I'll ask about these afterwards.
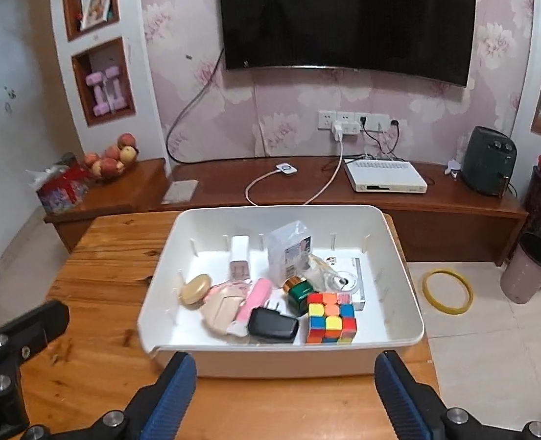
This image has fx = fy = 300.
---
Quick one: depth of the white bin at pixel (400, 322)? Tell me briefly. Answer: 0.326 meters or so.
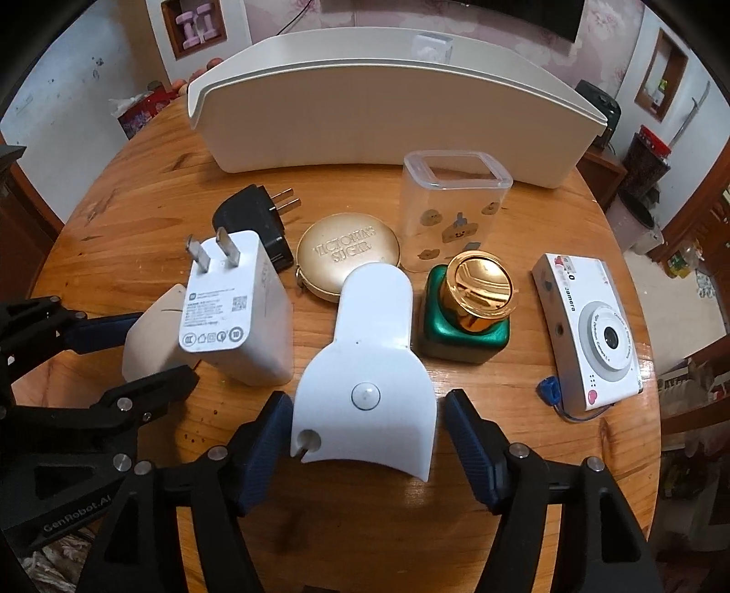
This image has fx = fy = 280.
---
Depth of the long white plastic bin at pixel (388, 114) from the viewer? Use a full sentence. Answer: The camera is 0.138 meters from the long white plastic bin at pixel (388, 114).
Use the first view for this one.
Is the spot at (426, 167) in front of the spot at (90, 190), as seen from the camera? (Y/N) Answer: N
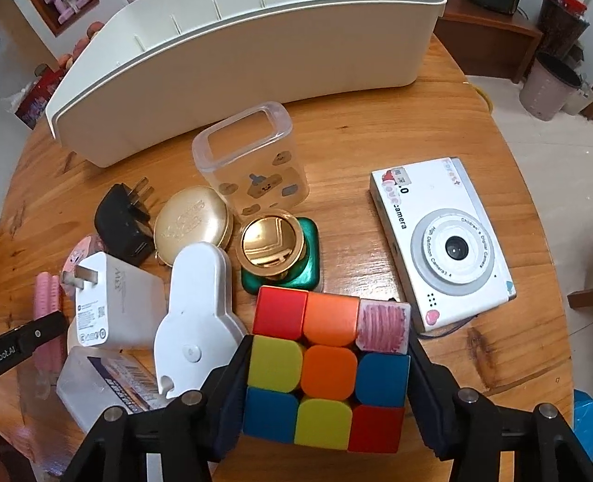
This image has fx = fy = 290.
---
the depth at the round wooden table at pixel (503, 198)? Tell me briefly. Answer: I'd say 0.149 meters.
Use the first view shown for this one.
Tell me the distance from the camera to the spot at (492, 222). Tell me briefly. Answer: Its depth is about 1.135 meters.
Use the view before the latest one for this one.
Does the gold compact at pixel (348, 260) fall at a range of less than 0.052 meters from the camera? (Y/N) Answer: N
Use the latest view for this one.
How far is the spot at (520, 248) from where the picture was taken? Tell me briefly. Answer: Close to 0.136 meters.
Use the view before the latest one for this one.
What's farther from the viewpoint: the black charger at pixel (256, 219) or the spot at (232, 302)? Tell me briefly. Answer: The black charger at pixel (256, 219) is deeper.
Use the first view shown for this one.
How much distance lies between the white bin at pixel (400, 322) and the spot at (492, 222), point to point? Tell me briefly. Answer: The distance is about 1.194 meters.
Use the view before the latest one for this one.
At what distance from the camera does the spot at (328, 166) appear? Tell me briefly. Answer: I'd estimate 0.186 meters.
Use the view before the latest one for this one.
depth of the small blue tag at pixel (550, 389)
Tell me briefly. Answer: Roughly 0.115 meters from the viewpoint.
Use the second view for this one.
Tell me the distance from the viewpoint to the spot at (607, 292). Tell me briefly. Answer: Maybe 0.120 meters.
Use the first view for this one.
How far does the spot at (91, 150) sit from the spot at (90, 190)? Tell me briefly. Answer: I get 0.294 meters.
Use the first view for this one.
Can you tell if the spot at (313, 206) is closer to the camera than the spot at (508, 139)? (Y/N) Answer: Y
